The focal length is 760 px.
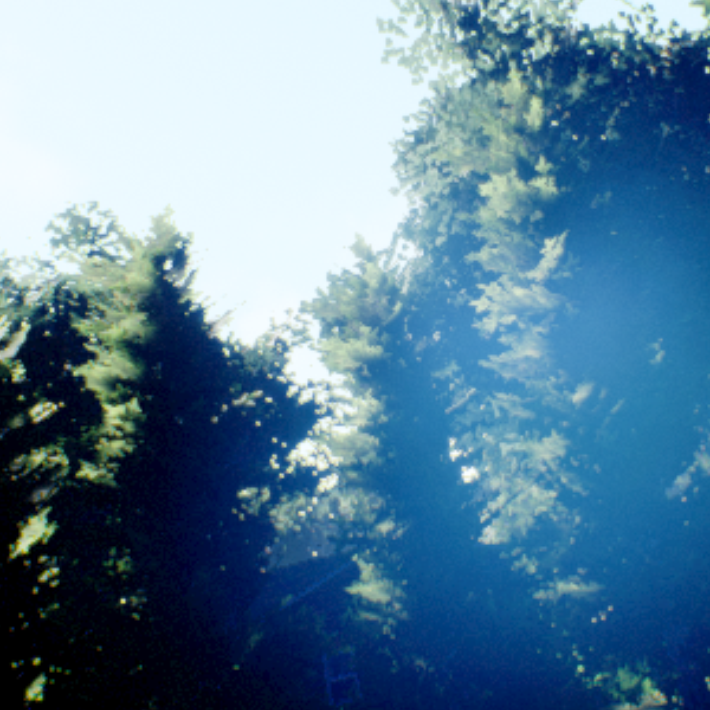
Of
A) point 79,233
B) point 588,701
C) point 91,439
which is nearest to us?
point 91,439

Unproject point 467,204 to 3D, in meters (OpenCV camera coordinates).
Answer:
(3.95, -5.29, 25.67)

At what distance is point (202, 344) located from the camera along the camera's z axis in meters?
18.4

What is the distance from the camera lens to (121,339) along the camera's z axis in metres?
18.2

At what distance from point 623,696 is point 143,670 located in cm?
1163

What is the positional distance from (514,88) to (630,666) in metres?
15.9

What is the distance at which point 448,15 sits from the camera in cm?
2704

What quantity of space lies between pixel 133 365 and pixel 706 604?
1412cm

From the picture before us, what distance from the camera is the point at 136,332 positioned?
18502 millimetres

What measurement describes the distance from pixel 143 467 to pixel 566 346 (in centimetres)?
1000

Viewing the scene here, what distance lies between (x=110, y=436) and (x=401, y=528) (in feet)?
21.6

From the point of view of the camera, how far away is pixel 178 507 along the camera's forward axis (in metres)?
17.7

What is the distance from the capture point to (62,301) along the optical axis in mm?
37787

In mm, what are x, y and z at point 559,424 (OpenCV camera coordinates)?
(5210, 1704, 18946)

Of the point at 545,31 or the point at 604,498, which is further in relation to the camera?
the point at 545,31

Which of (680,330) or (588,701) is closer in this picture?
(588,701)

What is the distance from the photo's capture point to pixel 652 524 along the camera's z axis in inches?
698

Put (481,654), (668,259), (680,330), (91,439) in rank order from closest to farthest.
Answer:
(481,654) < (91,439) < (680,330) < (668,259)

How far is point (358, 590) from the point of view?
62.4 ft

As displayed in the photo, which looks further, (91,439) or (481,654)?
(91,439)

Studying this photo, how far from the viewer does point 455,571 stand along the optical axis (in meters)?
16.6

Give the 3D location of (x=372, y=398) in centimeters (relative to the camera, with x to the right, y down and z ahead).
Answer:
(47, 93, 1773)

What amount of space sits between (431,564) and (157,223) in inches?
428
